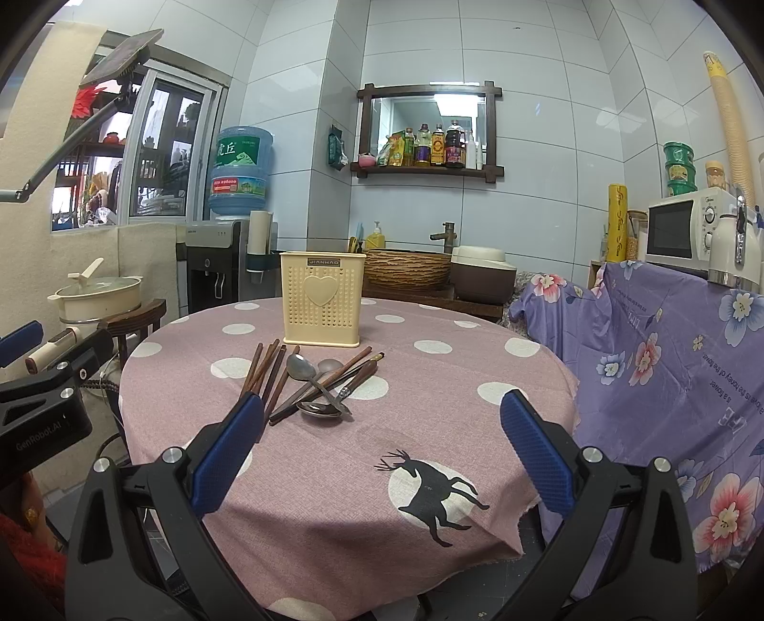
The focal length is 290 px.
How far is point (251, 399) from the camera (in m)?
0.094
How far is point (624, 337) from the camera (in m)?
0.755
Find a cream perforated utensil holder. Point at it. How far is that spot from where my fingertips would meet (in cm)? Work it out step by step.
Where the fingertips would meet: at (382, 390), depth ≈ 12.9 cm
Cream perforated utensil holder: at (322, 285), depth ≈ 47.4 cm
Ahead = object depth − fingertip depth = 47.4 − 12.9 = 34.5 cm
Right of the fingertips ≈ -9.6 cm
Down from the fingertips ≈ -7.5 cm
Total distance = √(ahead² + right² + down²) = √(34.5² + (-9.6)² + (-7.5)²) = 36.6 cm
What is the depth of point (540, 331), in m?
0.845
